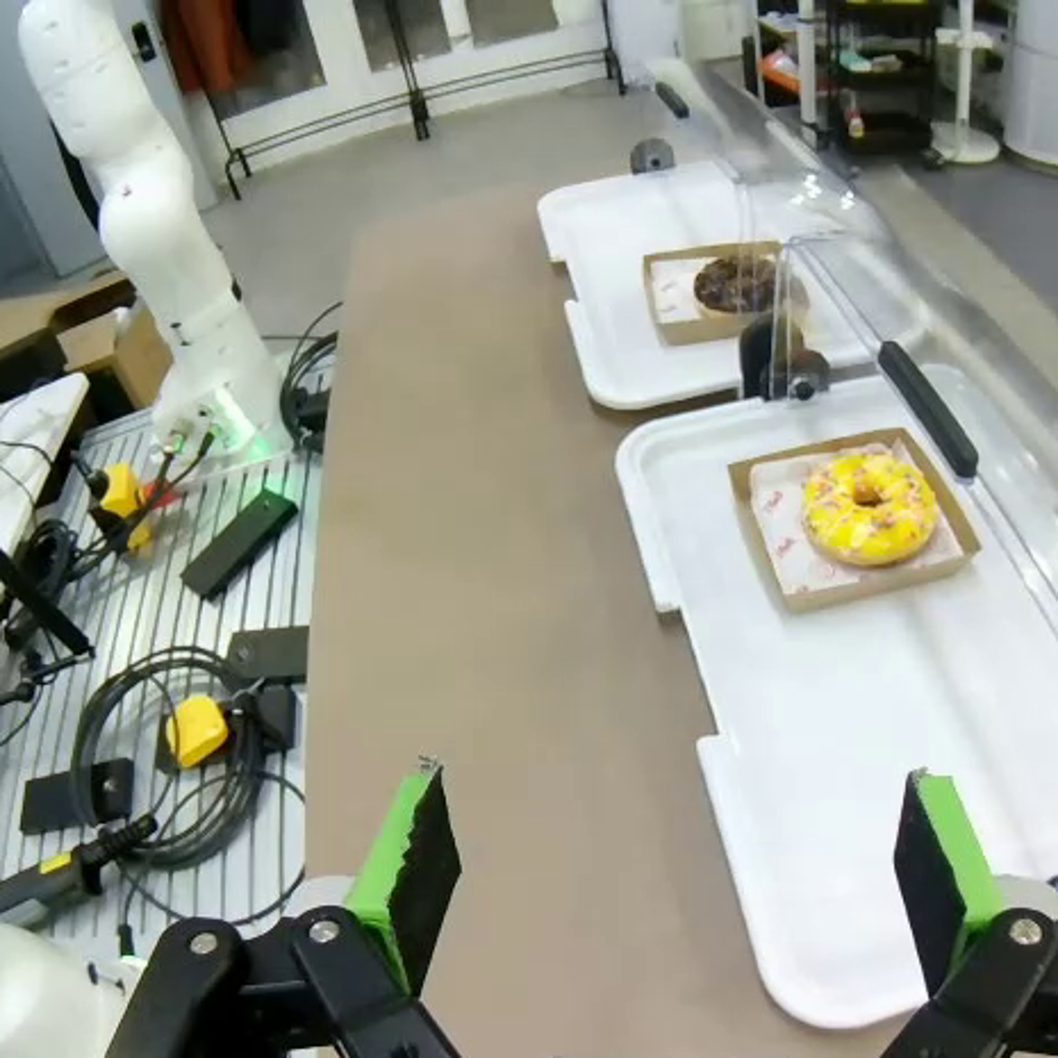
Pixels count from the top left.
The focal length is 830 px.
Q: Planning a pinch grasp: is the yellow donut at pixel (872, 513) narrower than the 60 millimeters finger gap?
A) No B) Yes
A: A
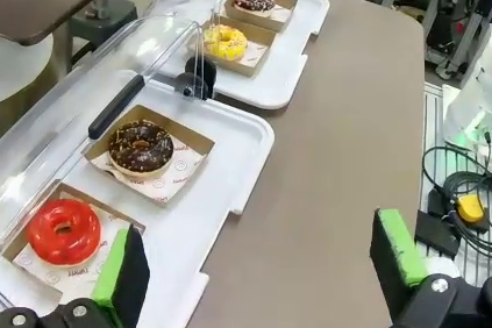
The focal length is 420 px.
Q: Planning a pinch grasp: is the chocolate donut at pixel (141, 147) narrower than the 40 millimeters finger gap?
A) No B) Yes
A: A
